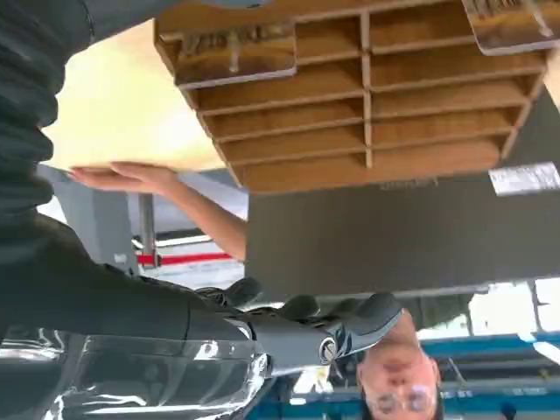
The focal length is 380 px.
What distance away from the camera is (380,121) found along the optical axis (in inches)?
9.70

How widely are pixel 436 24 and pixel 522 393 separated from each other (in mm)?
4402

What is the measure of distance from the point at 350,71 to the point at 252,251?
9.02 inches

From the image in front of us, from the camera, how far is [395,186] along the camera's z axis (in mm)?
375

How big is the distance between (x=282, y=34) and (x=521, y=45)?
9.7 centimetres

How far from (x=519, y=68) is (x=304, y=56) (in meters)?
0.113

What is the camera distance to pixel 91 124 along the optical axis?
1.586 ft

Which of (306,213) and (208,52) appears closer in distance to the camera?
(208,52)

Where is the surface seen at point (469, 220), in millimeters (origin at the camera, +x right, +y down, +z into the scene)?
(181, 10, 347)

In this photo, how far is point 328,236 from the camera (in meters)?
0.374

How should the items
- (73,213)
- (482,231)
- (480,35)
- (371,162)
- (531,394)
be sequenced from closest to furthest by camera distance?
(480,35)
(371,162)
(482,231)
(73,213)
(531,394)

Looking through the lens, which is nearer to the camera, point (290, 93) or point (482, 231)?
point (290, 93)

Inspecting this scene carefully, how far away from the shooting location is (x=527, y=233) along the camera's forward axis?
1.081 feet

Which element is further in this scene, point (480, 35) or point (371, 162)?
point (371, 162)

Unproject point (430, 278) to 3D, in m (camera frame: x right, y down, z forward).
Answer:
(0.139, 0.063, 0.338)

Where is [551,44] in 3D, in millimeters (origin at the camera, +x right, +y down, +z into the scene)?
(102, -62, 133)

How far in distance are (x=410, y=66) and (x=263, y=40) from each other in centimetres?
8.6

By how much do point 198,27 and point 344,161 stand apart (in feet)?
0.449

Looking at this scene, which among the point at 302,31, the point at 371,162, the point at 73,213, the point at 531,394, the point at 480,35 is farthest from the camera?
the point at 531,394

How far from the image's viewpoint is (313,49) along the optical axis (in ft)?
0.629

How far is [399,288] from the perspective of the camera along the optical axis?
0.342m

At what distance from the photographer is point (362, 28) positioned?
0.571 feet

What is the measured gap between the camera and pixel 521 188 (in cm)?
34.6
